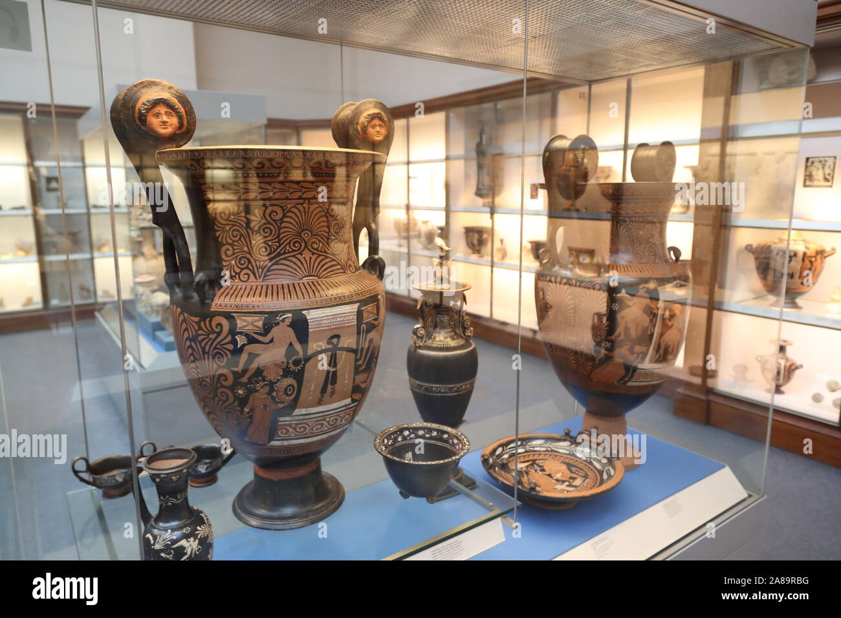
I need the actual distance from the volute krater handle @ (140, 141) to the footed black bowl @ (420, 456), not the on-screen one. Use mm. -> 827 millimetres.
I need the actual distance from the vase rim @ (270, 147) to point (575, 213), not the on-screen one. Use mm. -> 818 millimetres.
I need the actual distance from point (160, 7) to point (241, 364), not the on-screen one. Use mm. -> 719 millimetres.
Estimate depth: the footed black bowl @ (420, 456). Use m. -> 1.595 metres.
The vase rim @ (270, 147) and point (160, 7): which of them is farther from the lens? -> Point (160, 7).
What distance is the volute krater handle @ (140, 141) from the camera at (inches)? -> 48.8 inches.
